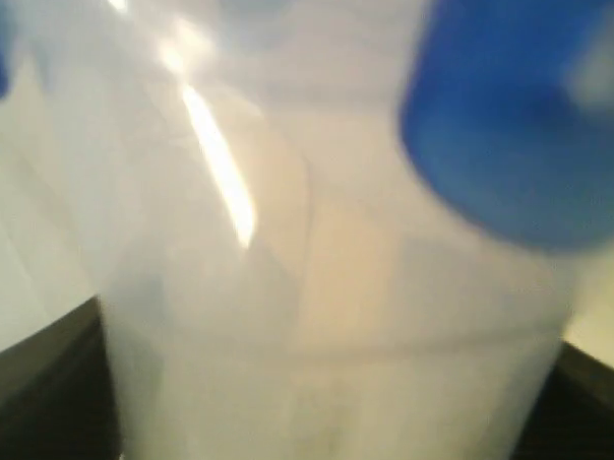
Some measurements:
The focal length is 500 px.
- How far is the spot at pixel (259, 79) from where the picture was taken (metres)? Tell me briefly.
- The range from the camera to the spot at pixel (259, 79) is 0.253 m.
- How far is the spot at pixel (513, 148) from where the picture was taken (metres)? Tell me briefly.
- The range from the camera to the spot at pixel (513, 148) is 0.228 m.
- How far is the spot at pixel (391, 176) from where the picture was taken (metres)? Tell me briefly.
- The range from the camera to the spot at pixel (391, 176) is 0.237 m.
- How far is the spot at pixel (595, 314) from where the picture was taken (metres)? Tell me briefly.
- The range from the camera to the spot at pixel (595, 314) is 0.197 m.
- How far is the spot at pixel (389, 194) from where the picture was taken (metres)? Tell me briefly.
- The range from the camera to the spot at pixel (389, 194) is 0.234 m.
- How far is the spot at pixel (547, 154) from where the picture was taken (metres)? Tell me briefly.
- The range from the camera to the spot at pixel (547, 154) is 0.227 m.
